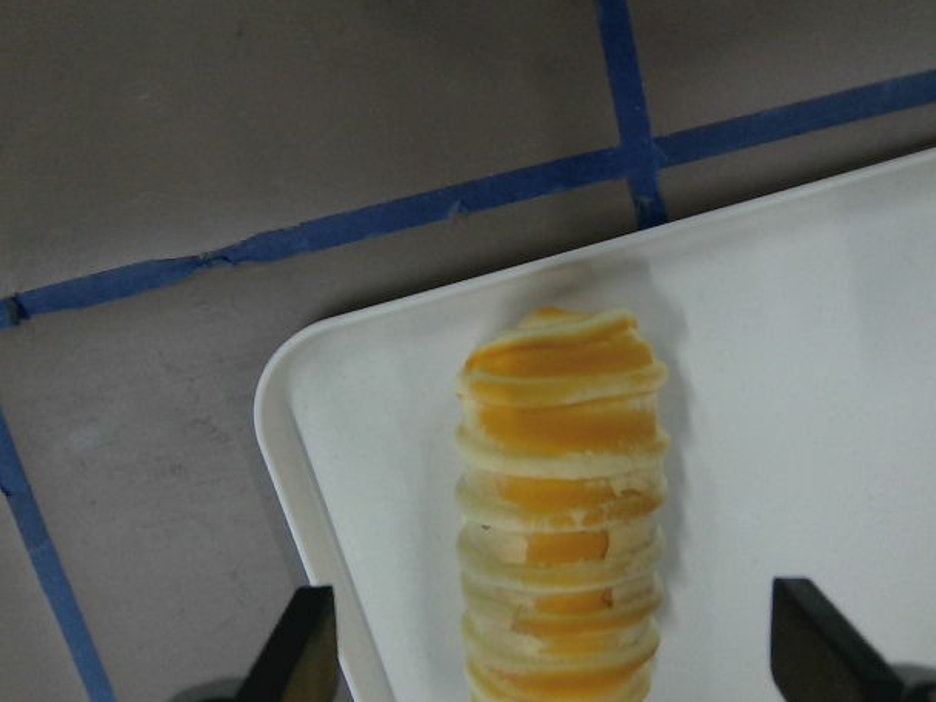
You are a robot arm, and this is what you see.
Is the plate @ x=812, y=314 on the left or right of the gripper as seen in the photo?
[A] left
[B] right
B
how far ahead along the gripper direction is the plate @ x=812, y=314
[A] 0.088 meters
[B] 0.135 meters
A
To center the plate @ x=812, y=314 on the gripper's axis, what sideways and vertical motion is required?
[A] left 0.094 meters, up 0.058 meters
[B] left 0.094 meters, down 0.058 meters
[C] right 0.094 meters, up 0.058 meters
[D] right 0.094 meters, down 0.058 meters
C
